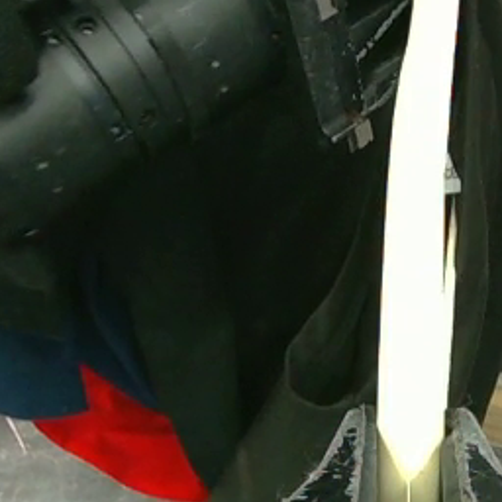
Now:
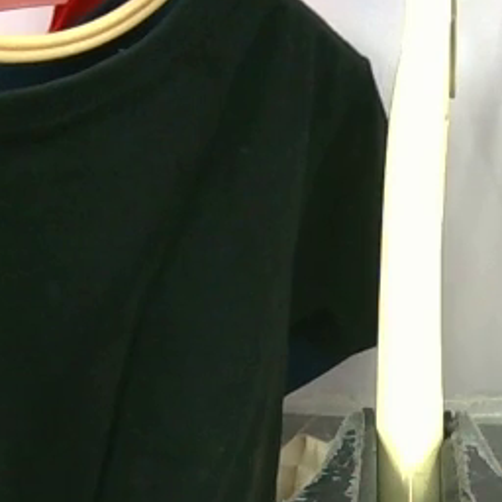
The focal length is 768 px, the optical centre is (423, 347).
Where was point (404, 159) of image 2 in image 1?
moved
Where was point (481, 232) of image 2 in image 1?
out of view
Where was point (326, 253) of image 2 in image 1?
out of view
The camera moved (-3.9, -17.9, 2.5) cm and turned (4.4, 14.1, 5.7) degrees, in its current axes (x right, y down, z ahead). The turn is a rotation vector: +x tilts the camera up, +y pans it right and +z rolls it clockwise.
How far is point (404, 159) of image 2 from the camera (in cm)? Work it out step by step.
Match in image 1: it moved, so can't triangulate
Depth by eye ≈ 15.6 cm
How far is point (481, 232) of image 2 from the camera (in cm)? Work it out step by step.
Match in image 1: out of view, so can't triangulate
Depth by eye ≈ 63.6 cm
